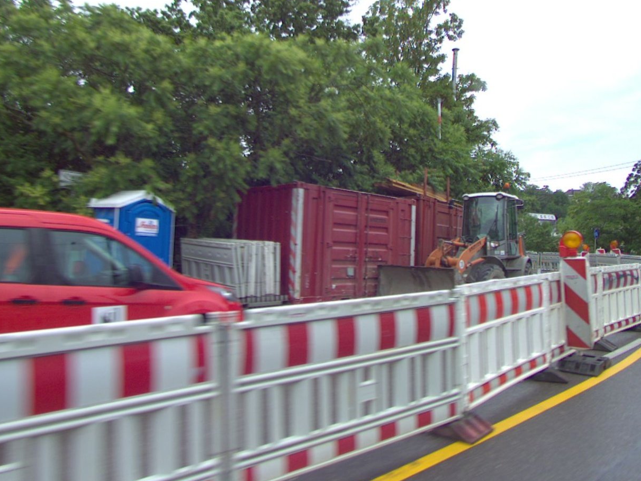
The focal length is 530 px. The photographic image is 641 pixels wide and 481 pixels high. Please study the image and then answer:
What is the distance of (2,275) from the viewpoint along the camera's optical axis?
14.5ft

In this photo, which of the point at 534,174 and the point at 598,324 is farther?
the point at 534,174

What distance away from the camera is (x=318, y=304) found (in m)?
11.4

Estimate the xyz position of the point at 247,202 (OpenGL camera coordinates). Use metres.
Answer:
(-1.64, 0.83, -11.67)

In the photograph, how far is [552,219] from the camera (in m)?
73.7

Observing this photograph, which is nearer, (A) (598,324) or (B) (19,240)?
(B) (19,240)

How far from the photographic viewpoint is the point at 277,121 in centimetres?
1156

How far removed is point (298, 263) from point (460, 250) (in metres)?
4.62

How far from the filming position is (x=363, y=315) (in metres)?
10.8

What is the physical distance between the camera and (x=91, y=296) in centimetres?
493

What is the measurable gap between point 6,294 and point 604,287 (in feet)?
24.9

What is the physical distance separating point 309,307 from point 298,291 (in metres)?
0.93

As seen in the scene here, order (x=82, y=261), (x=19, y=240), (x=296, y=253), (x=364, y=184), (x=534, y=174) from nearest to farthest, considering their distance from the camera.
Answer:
(x=19, y=240), (x=82, y=261), (x=296, y=253), (x=364, y=184), (x=534, y=174)

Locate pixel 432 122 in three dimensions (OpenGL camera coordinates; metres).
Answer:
(3.45, 3.52, -16.57)

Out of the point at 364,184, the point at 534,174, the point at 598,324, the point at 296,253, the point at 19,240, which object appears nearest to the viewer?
the point at 19,240

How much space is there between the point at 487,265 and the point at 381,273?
2.27 metres

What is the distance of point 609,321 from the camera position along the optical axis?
310 inches

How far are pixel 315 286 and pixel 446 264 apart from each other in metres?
3.24

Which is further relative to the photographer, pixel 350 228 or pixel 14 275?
pixel 350 228

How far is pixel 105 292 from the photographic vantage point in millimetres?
5015

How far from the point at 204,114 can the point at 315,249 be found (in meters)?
3.40

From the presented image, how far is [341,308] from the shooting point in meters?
11.2

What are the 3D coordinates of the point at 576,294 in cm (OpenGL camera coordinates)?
(293, -59, -635)
